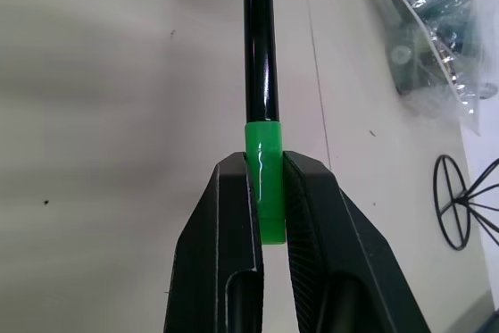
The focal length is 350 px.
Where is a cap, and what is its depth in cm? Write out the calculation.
Pixel: (265, 189)
Edges: (263, 122), (267, 244)
Apparent size = √((267 - 263)² + (244 - 122)²) = 122 px
Actual size ≈ 3.3 cm
Depth = focal length × actual size / apparent size = 350 × 3.3 / 122 = 9.5 cm
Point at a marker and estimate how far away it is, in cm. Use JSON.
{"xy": [260, 45], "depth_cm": 11.1}
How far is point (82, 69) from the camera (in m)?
0.176
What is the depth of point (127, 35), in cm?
19.7
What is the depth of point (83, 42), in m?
0.179
